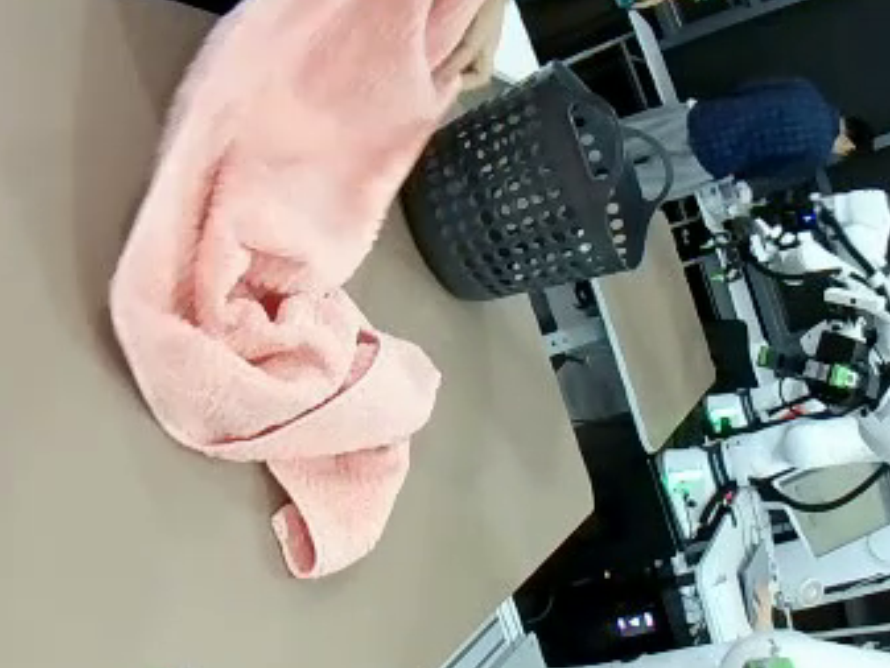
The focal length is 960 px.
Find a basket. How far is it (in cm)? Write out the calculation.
Location: (521, 199)
Edges: (480, 107), (567, 281)
Apparent size = sqrt((567 - 480)^2 + (281 - 107)^2) = 195 px
Physical size ≈ 20.5 cm
Distance from the camera = focal length * physical size / apparent size = 960 * 20.5 / 195 = 100.9 cm
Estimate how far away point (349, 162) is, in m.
0.68
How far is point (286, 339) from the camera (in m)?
0.65
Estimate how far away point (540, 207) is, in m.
0.92
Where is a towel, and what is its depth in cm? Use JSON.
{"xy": [310, 104], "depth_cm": 64.4}
